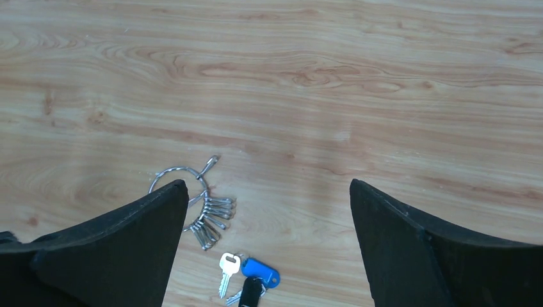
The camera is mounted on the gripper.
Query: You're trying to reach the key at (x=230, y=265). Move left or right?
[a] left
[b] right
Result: [a]
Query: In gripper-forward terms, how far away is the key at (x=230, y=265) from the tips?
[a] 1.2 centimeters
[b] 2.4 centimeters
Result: [b]
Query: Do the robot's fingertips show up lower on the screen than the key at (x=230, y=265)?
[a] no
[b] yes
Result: [a]
